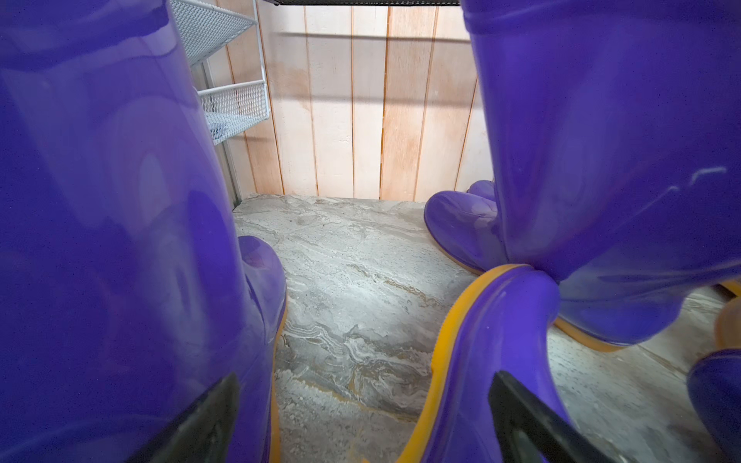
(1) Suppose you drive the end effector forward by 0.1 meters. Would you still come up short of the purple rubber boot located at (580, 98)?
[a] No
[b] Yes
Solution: a
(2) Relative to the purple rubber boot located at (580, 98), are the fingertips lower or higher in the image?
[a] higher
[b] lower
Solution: b
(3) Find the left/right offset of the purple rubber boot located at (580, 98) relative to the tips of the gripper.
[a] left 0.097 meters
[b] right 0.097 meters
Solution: b
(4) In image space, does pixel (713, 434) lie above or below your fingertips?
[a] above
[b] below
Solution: b
